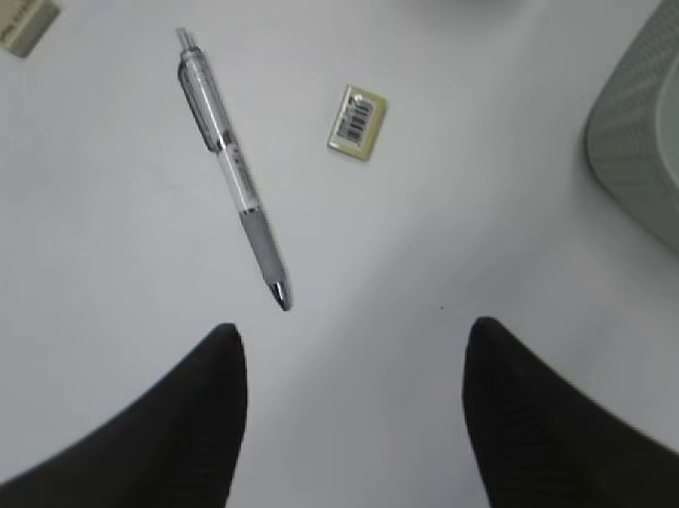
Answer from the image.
1. how far should the hand go to the side and up or down to be in front of the pen holder near (655, 123)
Right by 11.5 centimetres / up by 2.9 centimetres
2. Estimate how far from the lens the pen holder near (655, 123) is.
About 21.1 centimetres
